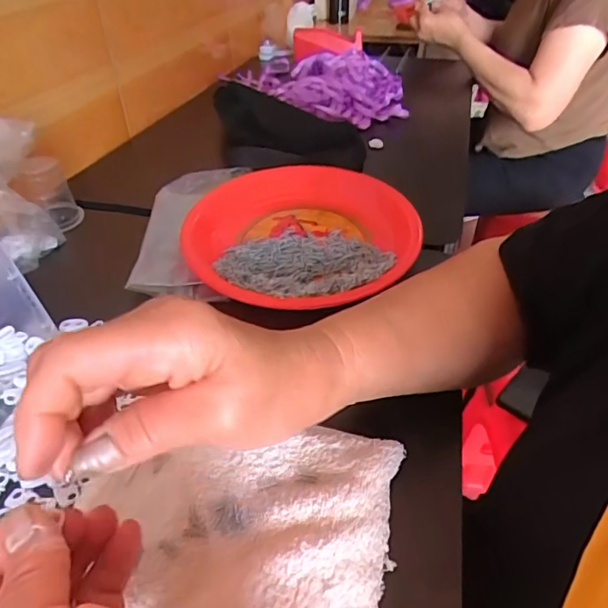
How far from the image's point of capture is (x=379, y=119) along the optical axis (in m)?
0.815

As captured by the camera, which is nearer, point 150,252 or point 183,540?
point 183,540

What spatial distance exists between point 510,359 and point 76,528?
0.912 ft

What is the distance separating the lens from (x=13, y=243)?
50.8 centimetres

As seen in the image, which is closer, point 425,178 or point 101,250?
point 101,250

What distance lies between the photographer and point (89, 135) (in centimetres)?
73.9

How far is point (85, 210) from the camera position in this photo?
1.881 feet

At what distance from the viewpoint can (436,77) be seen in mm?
1102

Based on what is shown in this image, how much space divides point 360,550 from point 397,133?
664mm

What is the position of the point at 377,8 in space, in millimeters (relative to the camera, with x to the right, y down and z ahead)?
(257, -1036, 1743)

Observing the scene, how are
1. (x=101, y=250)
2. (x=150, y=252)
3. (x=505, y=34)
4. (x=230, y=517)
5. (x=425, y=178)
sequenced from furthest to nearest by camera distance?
(x=505, y=34) → (x=425, y=178) → (x=101, y=250) → (x=150, y=252) → (x=230, y=517)

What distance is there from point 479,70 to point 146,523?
0.985m

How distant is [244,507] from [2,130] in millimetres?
425

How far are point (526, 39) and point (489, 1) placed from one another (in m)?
0.820

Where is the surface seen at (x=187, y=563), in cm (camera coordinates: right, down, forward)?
(-5.9, 13.2, 25.8)

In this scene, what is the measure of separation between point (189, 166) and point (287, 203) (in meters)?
0.273

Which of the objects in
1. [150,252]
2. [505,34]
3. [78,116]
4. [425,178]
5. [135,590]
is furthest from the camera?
[505,34]

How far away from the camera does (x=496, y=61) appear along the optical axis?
97.5 centimetres

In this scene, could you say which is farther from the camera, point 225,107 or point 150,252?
point 225,107

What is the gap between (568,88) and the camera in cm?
91.2

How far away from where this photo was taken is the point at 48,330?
0.389 meters

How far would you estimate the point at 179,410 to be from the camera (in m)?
0.199

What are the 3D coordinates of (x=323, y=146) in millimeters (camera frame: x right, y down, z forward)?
(24, -189, 599)
